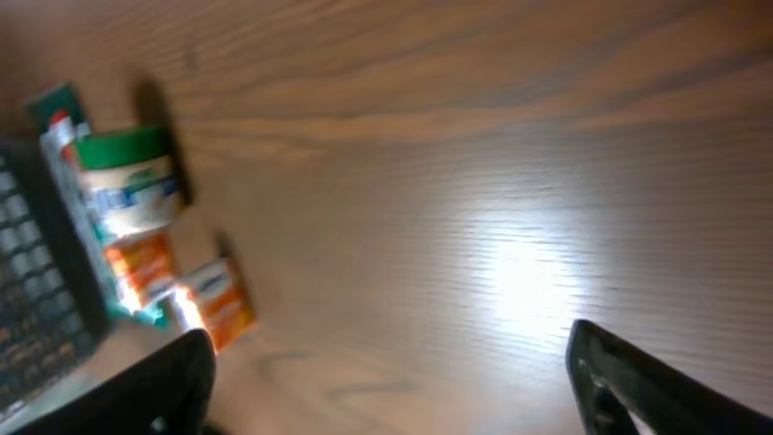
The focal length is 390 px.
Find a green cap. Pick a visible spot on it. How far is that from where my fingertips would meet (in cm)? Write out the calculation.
Where the fingertips would meet: at (382, 359), depth ≈ 9.5 cm
Green cap: at (127, 146), depth ≈ 31.0 cm
Ahead = object depth - fingertip depth = 31.0 - 9.5 = 21.5 cm
Right of the fingertips ≈ -20.3 cm
Down from the fingertips ≈ -9.0 cm
Total distance = √(ahead² + right² + down²) = √(21.5² + (-20.3)² + (-9.0)²) = 30.9 cm
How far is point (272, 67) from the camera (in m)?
0.252
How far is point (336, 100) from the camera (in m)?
0.235
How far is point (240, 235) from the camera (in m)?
0.344
